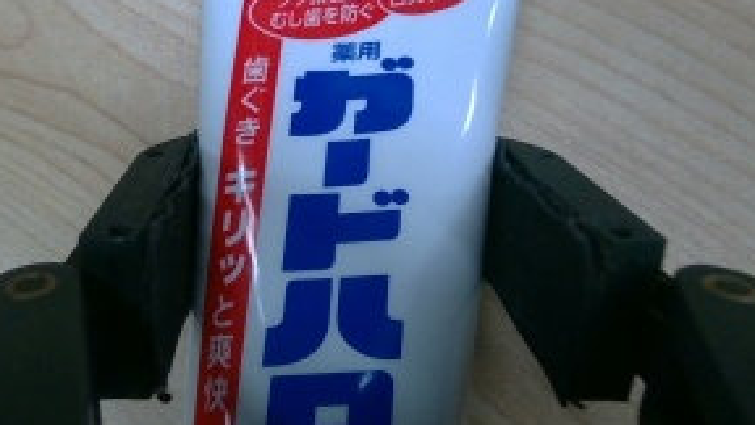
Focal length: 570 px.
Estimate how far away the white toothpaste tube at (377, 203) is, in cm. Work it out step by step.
Physical size ≈ 4.1 cm
Edges: (199, 194), (485, 209)
Size in pixels = √((485 - 199)² + (209 - 194)²) = 286 px
Distance from the camera = focal length × physical size / size in pixels = 570 × 4.1 / 286 = 8.2 cm
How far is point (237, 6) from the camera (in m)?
0.100
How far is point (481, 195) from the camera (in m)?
0.082
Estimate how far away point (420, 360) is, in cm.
8.8
